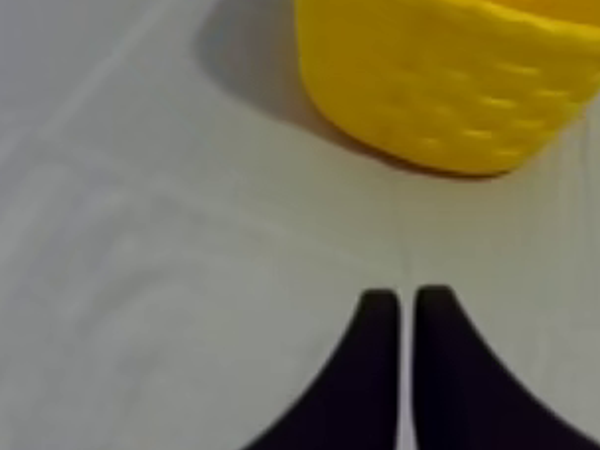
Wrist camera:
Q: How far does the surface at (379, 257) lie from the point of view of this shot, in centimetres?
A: 39 cm
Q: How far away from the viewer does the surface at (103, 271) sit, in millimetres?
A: 355 mm
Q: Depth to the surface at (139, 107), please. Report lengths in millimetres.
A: 437 mm
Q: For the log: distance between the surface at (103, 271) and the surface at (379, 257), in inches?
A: 5 in
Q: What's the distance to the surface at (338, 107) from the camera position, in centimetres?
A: 42 cm
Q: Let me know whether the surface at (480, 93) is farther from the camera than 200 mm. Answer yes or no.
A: yes
